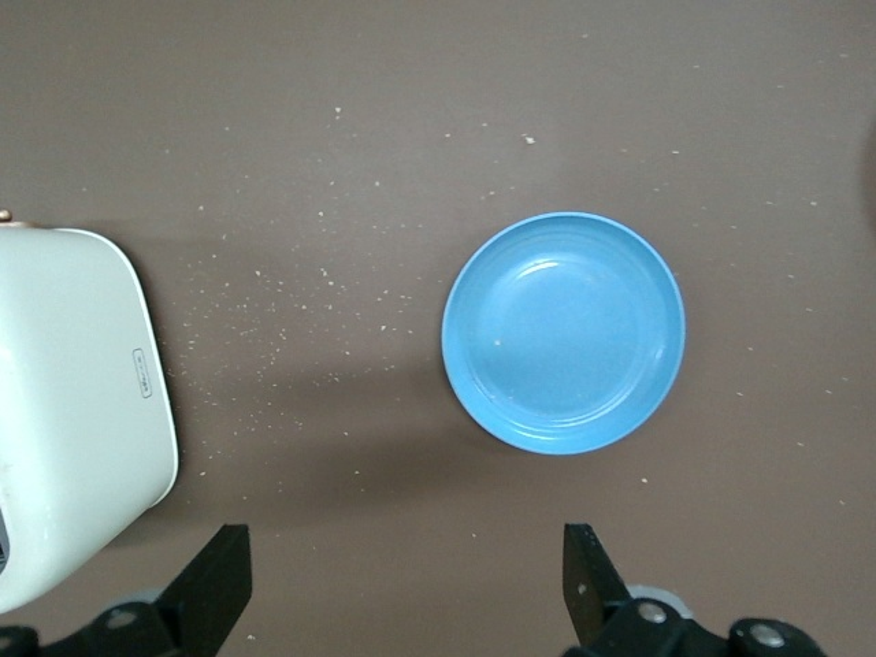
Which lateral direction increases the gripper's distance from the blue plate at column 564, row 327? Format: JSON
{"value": "left"}
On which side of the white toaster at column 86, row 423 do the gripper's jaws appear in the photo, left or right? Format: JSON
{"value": "right"}
